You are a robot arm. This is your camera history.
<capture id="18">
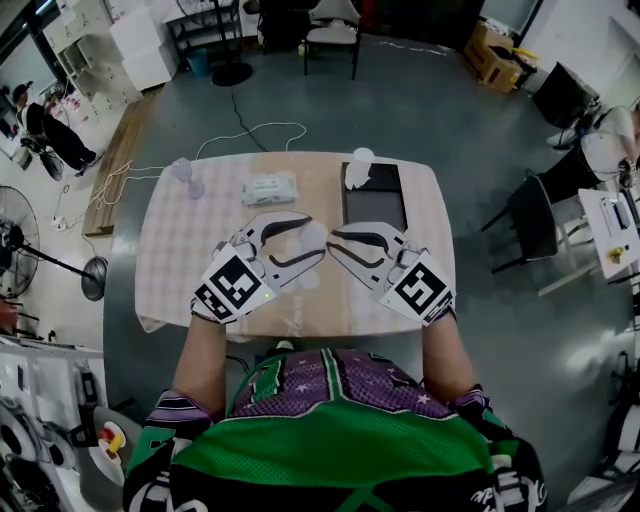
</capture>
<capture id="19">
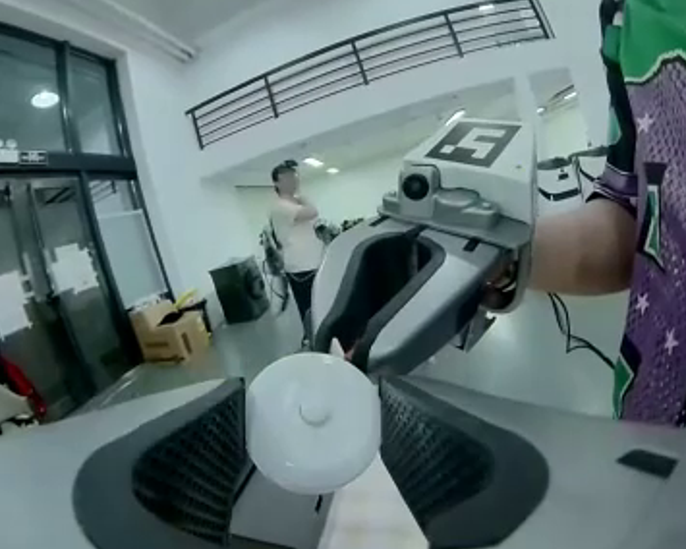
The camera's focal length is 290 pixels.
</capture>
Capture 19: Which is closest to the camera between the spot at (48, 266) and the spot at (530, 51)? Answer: the spot at (48, 266)
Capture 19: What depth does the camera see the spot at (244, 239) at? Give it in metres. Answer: about 5.90 metres
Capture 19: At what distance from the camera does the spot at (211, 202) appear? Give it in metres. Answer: about 4.95 metres
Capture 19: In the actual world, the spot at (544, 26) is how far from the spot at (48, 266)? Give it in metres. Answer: about 7.83 metres
